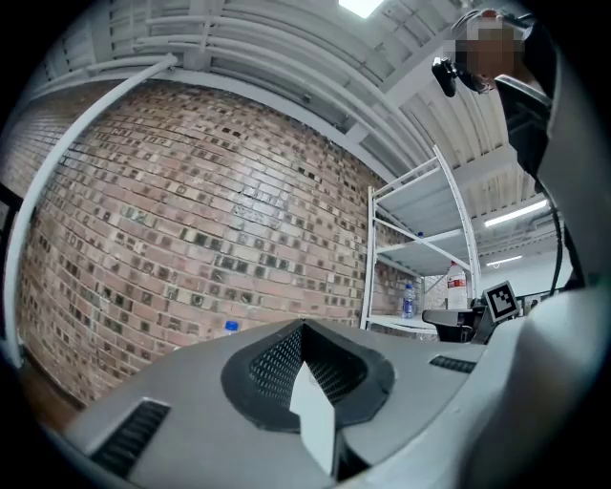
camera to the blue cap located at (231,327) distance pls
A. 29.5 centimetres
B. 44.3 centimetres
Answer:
A
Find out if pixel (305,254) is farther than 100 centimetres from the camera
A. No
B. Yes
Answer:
A
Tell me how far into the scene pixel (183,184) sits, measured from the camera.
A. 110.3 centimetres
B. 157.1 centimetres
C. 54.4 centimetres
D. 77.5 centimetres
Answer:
C
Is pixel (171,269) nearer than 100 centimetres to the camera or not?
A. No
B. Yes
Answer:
B
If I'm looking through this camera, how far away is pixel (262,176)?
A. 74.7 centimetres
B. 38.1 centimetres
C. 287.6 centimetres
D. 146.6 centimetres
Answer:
A
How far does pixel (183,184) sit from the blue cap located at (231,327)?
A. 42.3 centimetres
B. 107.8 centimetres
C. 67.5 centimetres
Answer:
C
